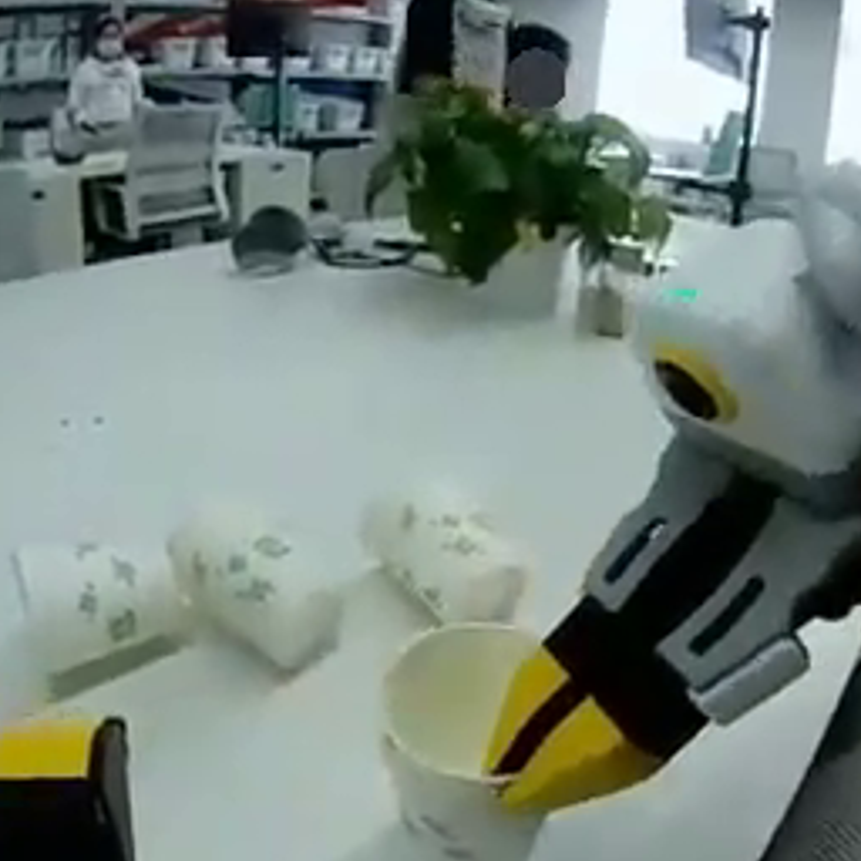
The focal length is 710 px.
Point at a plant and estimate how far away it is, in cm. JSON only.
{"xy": [499, 179], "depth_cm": 80.1}
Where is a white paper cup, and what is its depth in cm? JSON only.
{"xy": [445, 684], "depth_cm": 24.5}
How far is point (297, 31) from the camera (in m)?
3.745
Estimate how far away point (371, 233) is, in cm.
130.7
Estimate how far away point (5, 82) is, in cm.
352.9
